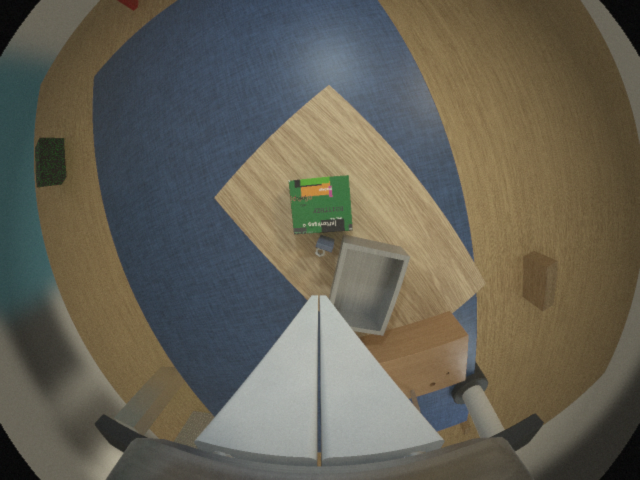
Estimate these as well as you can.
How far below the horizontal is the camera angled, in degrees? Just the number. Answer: 76
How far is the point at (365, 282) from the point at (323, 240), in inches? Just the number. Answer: 3.7
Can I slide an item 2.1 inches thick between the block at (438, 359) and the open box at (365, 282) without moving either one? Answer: No.
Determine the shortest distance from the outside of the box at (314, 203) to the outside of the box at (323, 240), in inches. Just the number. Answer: 0.3
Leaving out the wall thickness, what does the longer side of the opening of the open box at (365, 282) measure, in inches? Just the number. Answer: 4.2
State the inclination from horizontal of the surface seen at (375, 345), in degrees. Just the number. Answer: 90
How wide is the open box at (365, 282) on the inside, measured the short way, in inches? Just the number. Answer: 2.9
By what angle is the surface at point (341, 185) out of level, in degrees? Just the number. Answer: 0
